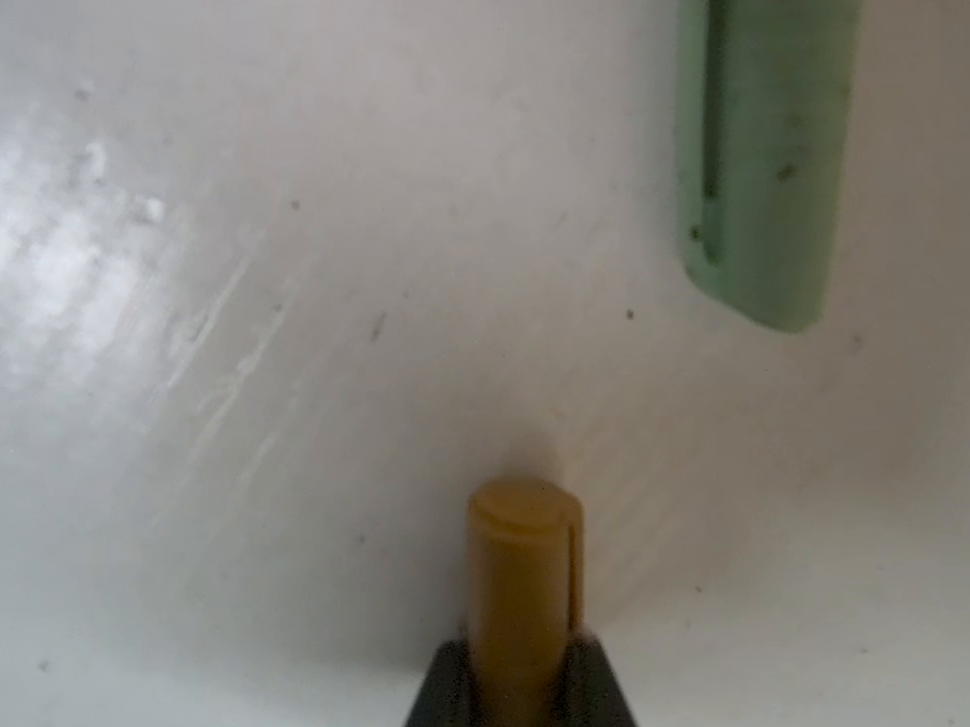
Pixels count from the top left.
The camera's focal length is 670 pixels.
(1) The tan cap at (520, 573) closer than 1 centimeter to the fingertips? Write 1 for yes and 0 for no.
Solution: 0
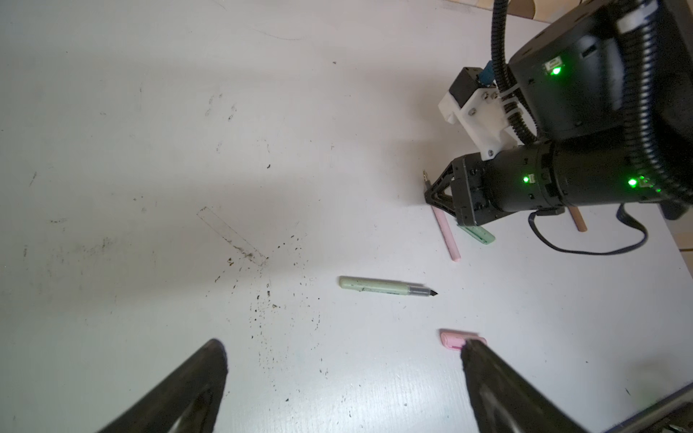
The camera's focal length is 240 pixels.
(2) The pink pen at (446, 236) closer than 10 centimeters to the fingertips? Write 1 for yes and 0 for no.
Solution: 0
